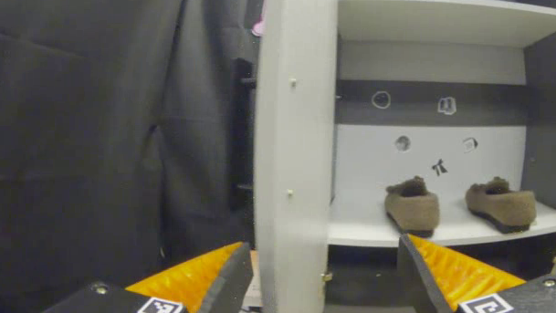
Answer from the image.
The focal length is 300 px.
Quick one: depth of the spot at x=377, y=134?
Depth: 683 millimetres.

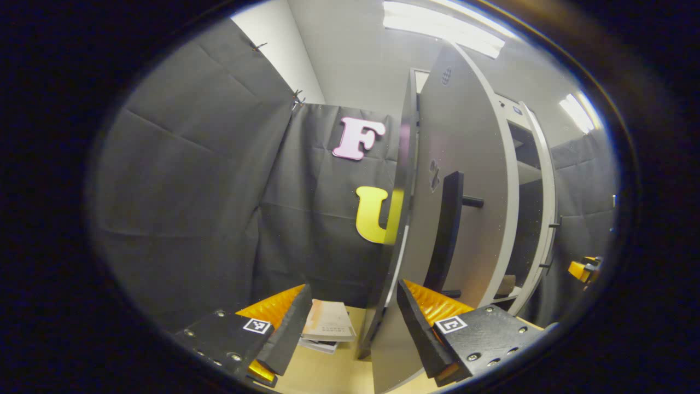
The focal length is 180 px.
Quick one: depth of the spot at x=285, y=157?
Depth: 973 millimetres.

